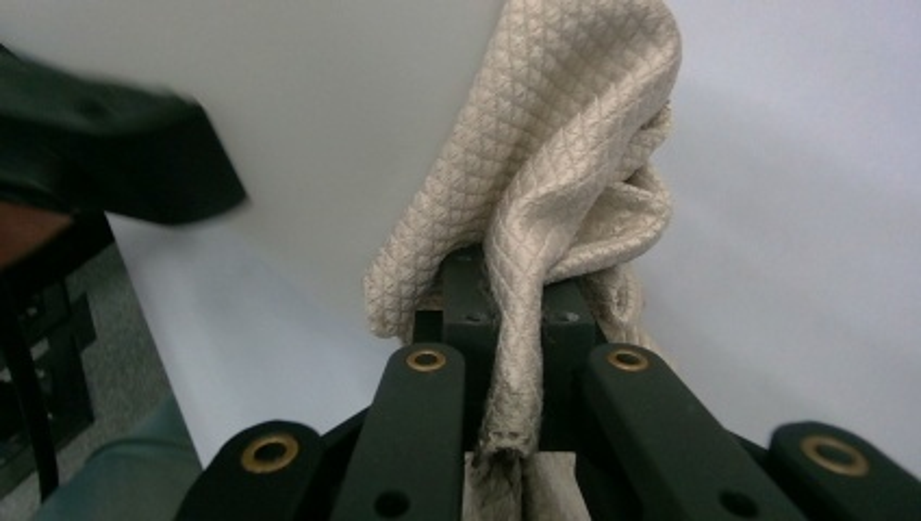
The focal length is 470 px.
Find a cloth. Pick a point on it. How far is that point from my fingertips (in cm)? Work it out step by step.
Where the fingertips would meet: pixel (497, 287), depth: about 11.2 cm
Cloth: pixel (546, 189), depth: about 8.3 cm
Ahead = object depth - fingertip depth = 8.3 - 11.2 = -2.9 cm
Right of the fingertips: about 0.6 cm
Down from the fingertips: about -1.9 cm
Distance = sqrt(ahead^2 + right^2 + down^2) = sqrt((-2.9)^2 + 0.6^2 + (-1.9)^2) = 3.5 cm
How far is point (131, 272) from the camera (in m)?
0.215
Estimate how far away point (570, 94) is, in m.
0.083
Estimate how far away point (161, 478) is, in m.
0.284
